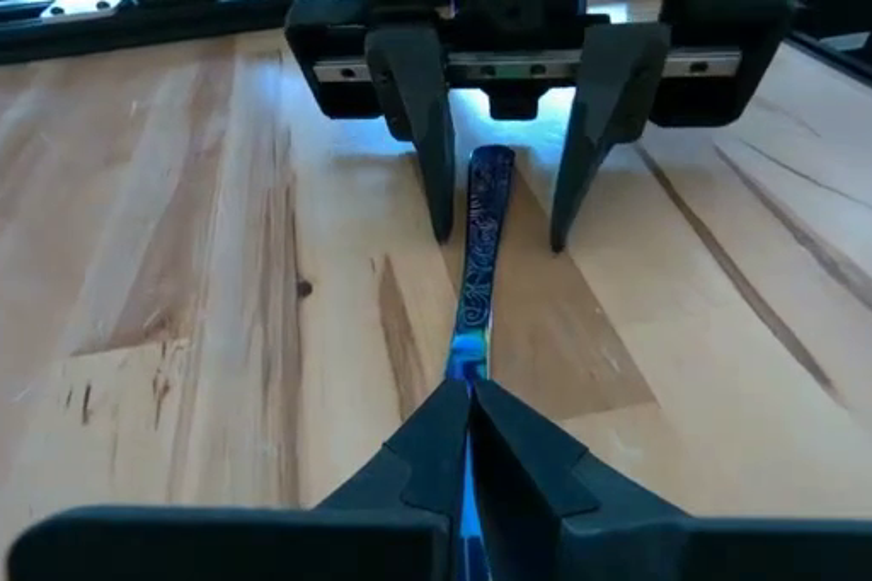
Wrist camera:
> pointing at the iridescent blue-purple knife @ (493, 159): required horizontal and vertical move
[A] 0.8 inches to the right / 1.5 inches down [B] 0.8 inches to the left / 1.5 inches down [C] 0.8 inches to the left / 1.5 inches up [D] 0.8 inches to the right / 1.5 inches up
D
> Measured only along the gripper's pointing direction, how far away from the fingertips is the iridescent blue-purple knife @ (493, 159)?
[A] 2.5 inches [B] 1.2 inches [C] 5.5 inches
C
